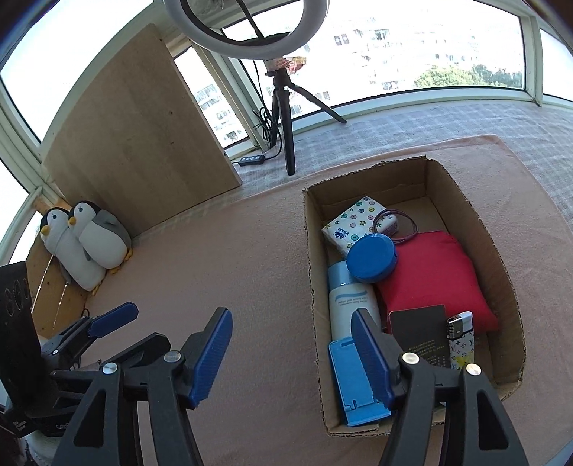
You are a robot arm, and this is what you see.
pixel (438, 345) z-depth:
0.135 m.
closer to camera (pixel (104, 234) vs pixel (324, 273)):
Pixel (324, 273).
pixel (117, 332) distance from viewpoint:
0.363 m.
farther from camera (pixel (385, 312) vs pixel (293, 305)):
Pixel (293, 305).
